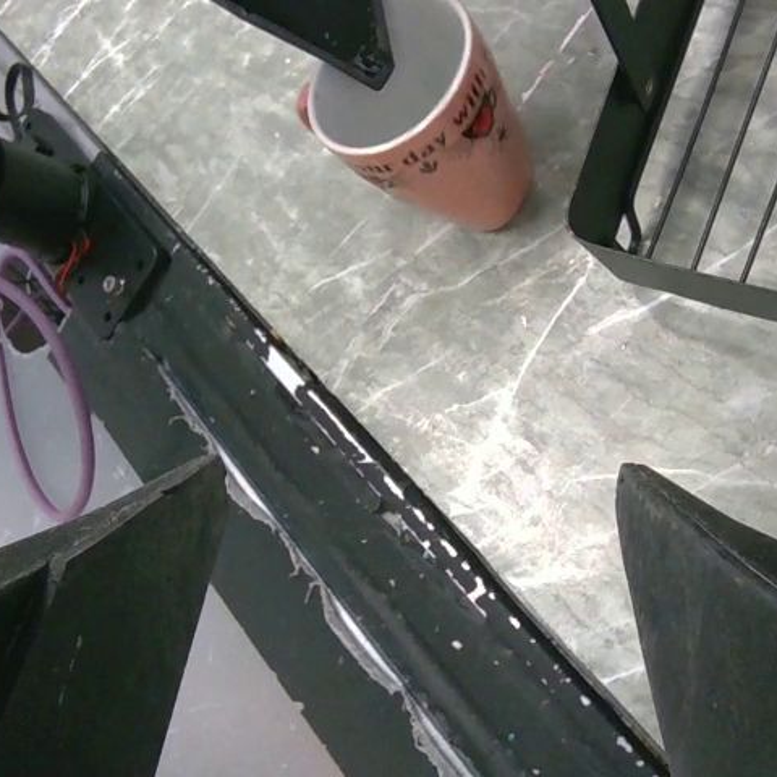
How far apart are the fingertips and the mug at (x=429, y=138)?
(A) 206 mm
(B) 139 mm
B
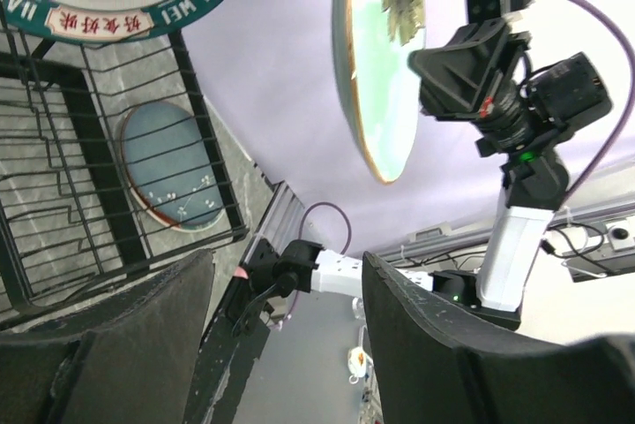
How far apart are the fingertips and the glossy teal plate at (x=376, y=81)?
(A) 181 mm
(B) 330 mm
A
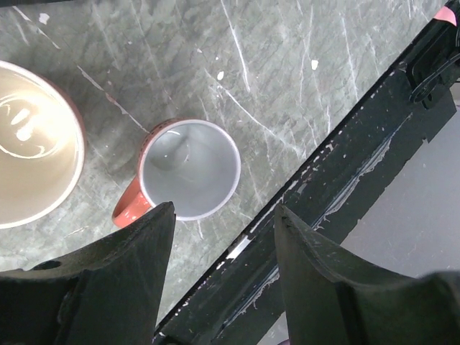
How far apart are the fingertips and the pink mug at (x=9, y=138)?
(A) 76 mm
(B) 186 mm
(C) 48 mm
(D) 119 mm
B
